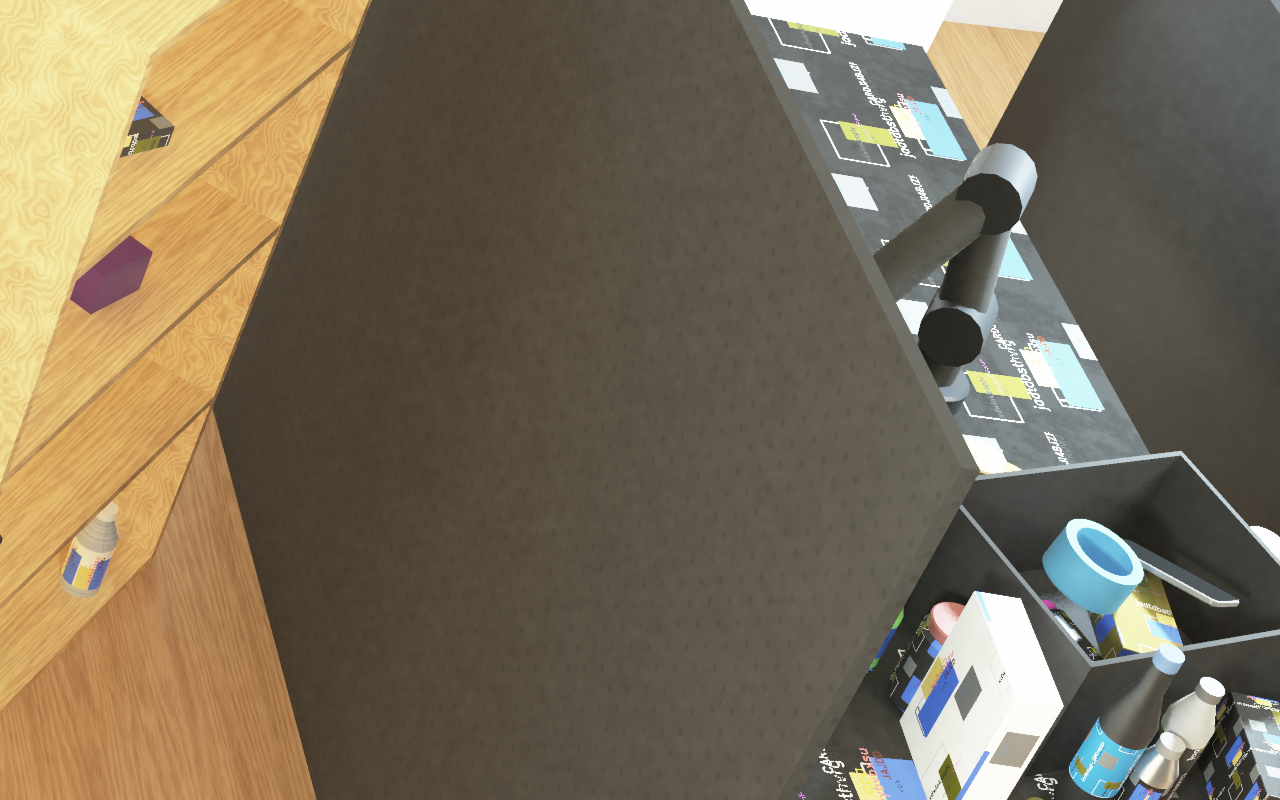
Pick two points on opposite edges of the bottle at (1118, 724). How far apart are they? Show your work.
True span ≈ 5.8 cm
Edge pixels: (1101, 714), (1148, 743)
Apparent span = √((1148 - 1101)² + (743 - 714)²) = 55 px
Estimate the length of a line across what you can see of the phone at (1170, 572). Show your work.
True span ≈ 12.8 cm
Edge pixels: (1135, 553), (1232, 606)
Apparent span = √((1232 - 1135)² + (606 - 553)²) = 111 px
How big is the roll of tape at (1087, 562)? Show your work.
True span ≈ 10.1 cm
Edge pixels: (1057, 538), (1128, 595)
Apparent span = √((1128 - 1057)² + (595 - 538)²) = 91 px
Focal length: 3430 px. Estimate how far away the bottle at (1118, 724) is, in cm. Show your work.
Depth = focal length · true span / apparent span = 3430 · 5.8 / 55 = 361.7 cm
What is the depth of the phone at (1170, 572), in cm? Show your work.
Depth = focal length · true span / apparent span = 3430 · 12.8 / 111 = 395.5 cm
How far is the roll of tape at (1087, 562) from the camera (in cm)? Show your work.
Depth = focal length · true span / apparent span = 3430 · 10.1 / 91 = 380.7 cm
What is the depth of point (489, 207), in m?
4.262
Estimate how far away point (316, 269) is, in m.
4.798
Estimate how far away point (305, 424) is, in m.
4.765
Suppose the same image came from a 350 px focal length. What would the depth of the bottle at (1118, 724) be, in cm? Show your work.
Depth = focal length · true span / apparent span = 350 · 5.8 / 55 = 36.9 cm
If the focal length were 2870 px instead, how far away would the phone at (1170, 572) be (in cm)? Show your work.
Depth = focal length · true span / apparent span = 2870 · 12.8 / 111 = 331.0 cm
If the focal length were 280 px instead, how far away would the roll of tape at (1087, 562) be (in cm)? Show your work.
Depth = focal length · true span / apparent span = 280 · 10.1 / 91 = 31.1 cm
